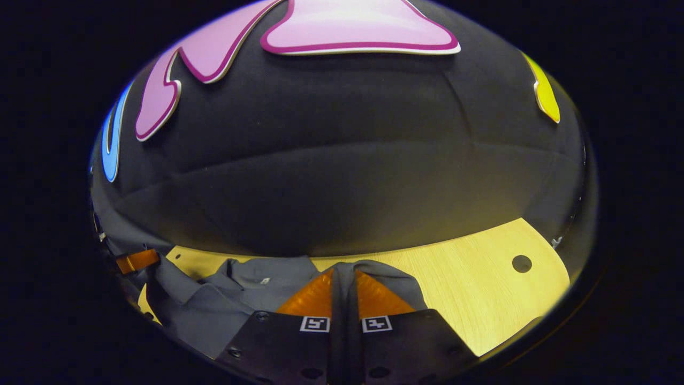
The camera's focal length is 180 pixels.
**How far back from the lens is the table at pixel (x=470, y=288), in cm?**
17.6

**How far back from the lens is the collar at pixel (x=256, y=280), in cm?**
25.7

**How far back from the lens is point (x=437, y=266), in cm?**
24.5

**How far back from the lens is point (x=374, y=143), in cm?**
14.4

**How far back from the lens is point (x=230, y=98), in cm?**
10.2

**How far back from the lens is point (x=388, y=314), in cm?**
6.9

